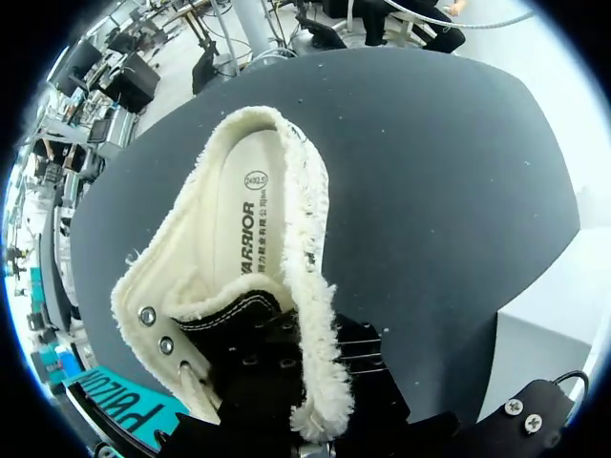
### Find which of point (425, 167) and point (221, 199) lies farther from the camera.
point (425, 167)

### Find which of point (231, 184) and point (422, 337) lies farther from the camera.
point (422, 337)

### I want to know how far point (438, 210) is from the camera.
0.153 m

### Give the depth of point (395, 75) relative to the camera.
0.164 m

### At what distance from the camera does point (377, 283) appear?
0.156 m

